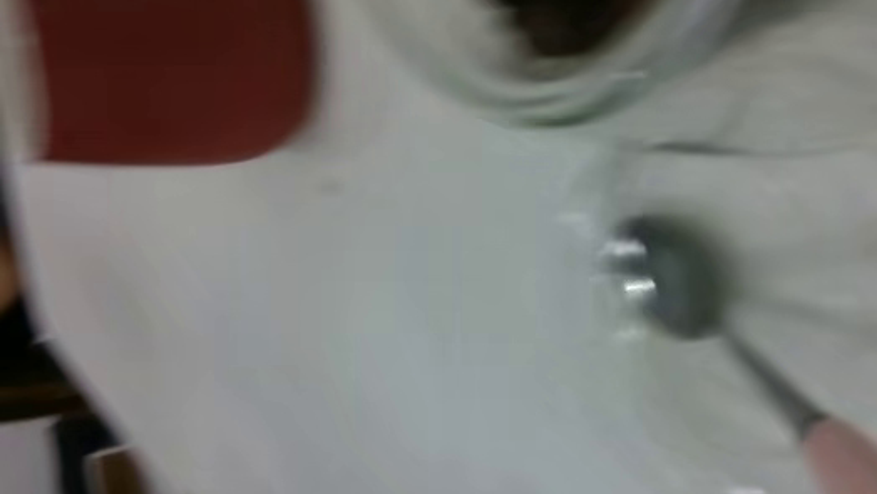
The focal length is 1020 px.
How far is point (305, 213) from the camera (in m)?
0.35
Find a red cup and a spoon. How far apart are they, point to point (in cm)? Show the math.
Red cup: pixel (169, 12), depth ≈ 29.9 cm
Spoon: pixel (671, 273), depth ≈ 21.0 cm
Difference across the image ≈ 15.6 cm
Depth difference = 29.9 − 21.0 = 8.9 cm
Distance = √(difference across the image² + depth difference²) = √(15.6² + 8.9²) = 18.0 cm
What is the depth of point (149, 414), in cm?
60.1
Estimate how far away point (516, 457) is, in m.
0.28
